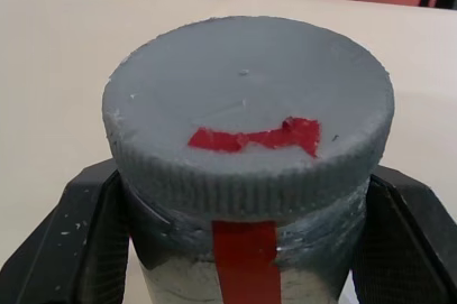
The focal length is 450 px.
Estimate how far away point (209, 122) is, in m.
0.065
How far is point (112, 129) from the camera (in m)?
0.067
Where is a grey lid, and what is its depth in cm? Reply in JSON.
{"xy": [239, 73], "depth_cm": 7.5}
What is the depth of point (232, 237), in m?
0.063
